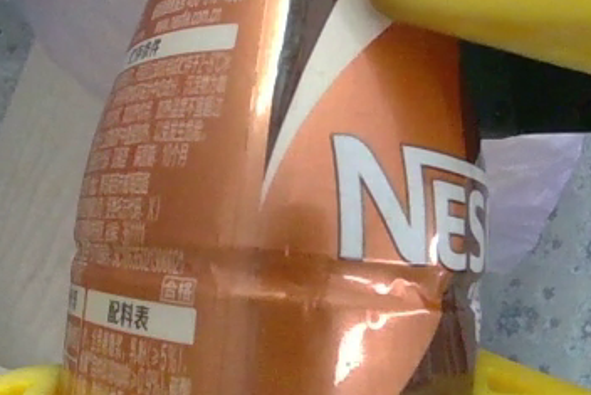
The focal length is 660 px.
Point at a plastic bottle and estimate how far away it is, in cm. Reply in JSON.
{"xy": [282, 221], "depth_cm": 6.5}
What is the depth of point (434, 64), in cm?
7.5
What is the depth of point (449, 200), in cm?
7.1
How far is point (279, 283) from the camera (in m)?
0.064
